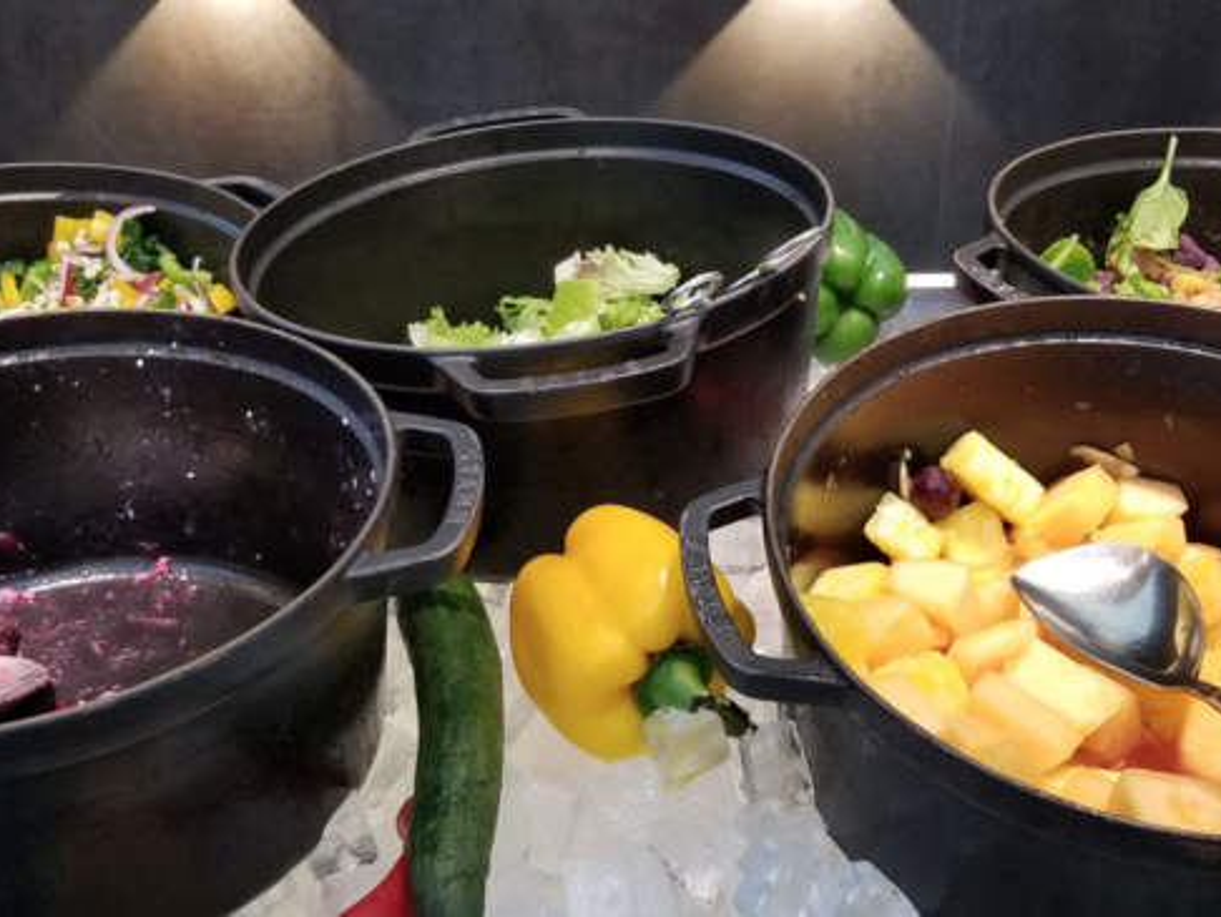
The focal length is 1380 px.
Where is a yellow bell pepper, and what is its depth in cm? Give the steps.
Position in the image: (604, 626)
Endpoints: (571, 739), (636, 511)
Span in the image = √((636 − 571)² + (739 − 511)²) = 237 px
Physical span ≈ 9.1 cm
Distance = focal length × physical span / span in the image = 1380 × 9.1 / 237 = 53.0 cm
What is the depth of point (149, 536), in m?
0.60
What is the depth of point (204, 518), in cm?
59.2
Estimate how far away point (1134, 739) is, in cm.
46.4
